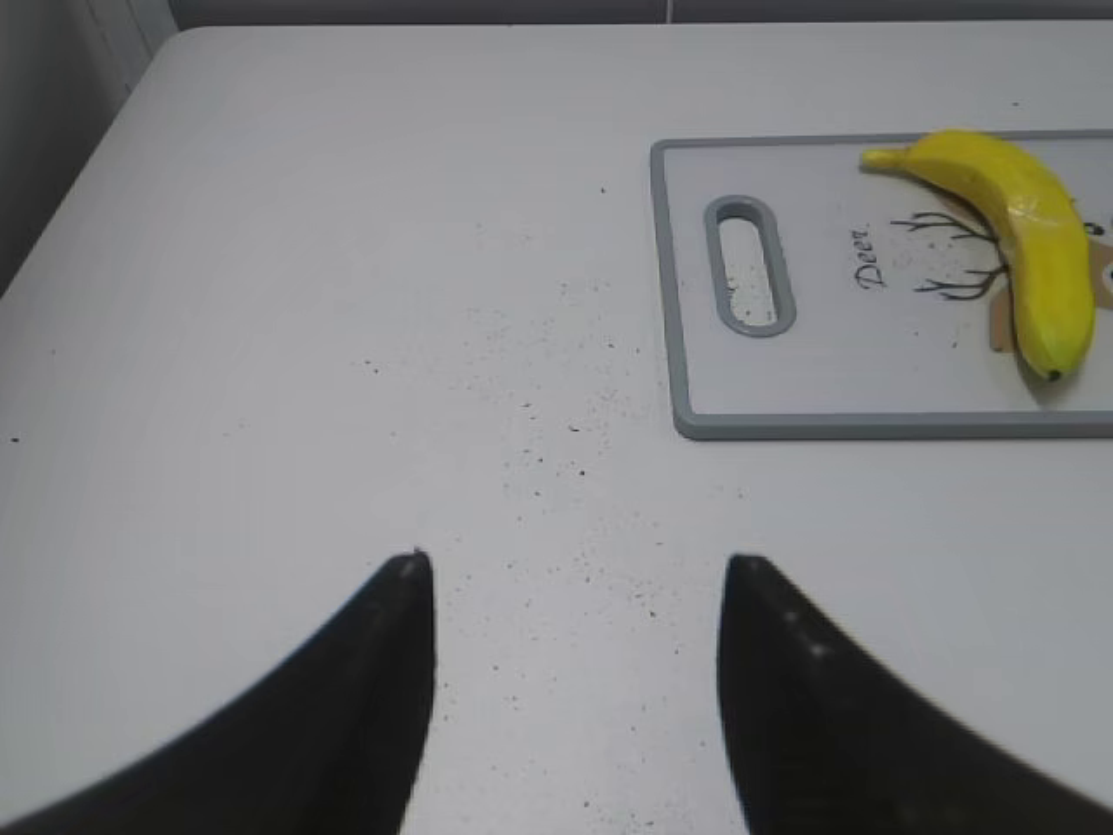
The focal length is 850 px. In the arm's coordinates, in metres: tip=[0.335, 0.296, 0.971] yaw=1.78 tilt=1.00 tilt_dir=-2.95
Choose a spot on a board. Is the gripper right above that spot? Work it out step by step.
Board: at (818, 423)
Spot straight below the gripper: below the image
Offset right in the image ≈ 0.123 m
Offset up in the image ≈ 0.184 m
Image right, in the arm's axes = (cos(yaw), sin(yaw)) = (cos(1.78), sin(1.78)) = (-0.208, 0.978)
Image up, in the arm's axes = (-sin(yaw), cos(yaw)) = (-0.978, -0.208)
Move = offset right * image right + offset up * image up = 0.123 * (-0.208, 0.978) + 0.184 * (-0.978, -0.208) = (-0.206, 0.082) m
Goal = tip + move = (0.335, 0.296) + (-0.206, 0.082) = (0.129, 0.378) m
Distance to move = sqrt((-0.206)^2 + 0.082^2) = 0.222 m
Lined up (within 0.02 m)? 0.222 >= 0.02, so no
